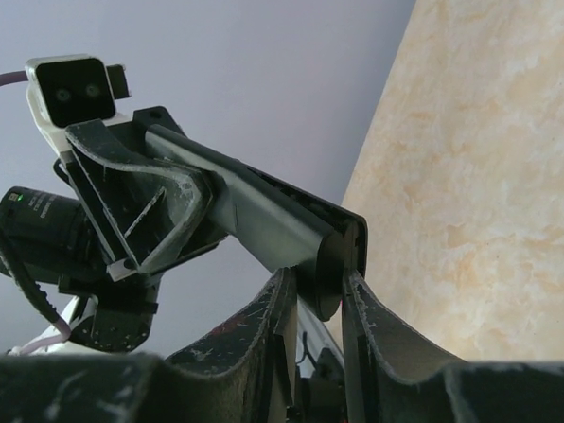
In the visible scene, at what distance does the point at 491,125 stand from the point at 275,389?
447 mm

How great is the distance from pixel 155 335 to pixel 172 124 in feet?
2.105

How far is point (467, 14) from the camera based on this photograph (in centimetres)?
54.0

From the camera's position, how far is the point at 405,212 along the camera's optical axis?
1.829 ft

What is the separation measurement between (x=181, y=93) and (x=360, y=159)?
0.328m

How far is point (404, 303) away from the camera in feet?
1.667

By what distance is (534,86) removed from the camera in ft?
1.296

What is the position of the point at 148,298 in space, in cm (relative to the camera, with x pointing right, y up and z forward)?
(-11.6, -7.7, 37.3)

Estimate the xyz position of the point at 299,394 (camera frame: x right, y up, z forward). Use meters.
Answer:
(0.024, -0.238, 0.529)

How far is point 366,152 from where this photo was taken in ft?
2.361

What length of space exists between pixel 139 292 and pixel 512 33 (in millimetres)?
482

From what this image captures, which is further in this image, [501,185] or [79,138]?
[501,185]

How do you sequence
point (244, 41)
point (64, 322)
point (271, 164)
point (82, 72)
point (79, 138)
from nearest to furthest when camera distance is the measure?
point (79, 138) → point (82, 72) → point (64, 322) → point (244, 41) → point (271, 164)

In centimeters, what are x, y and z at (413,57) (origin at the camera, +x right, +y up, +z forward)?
(21.5, 25.3, 65.2)

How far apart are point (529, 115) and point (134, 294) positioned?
0.415 metres

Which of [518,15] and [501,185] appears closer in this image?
[501,185]

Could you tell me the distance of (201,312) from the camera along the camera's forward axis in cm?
82.8

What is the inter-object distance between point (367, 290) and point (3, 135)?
0.735 m

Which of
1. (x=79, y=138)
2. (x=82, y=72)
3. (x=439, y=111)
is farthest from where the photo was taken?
(x=439, y=111)

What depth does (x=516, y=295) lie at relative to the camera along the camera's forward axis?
0.353 meters

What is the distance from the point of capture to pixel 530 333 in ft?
1.082

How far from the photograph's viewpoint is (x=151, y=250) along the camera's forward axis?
232mm

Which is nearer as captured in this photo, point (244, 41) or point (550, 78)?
point (550, 78)
